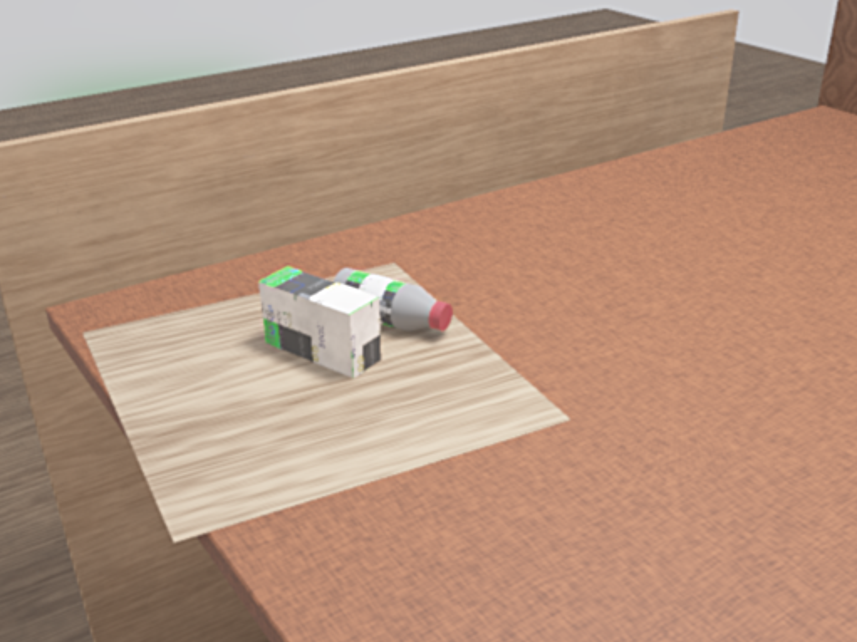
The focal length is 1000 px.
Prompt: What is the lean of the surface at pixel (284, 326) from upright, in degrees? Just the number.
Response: 0

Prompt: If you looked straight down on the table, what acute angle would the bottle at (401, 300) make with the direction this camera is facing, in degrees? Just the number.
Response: 59

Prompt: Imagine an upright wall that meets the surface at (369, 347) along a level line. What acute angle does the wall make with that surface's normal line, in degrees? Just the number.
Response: 90

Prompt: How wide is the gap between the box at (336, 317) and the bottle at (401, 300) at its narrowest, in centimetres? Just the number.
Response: 3.9

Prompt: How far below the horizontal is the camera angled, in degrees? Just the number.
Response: 28

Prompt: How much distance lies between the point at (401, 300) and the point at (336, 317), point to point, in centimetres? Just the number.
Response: 10.3

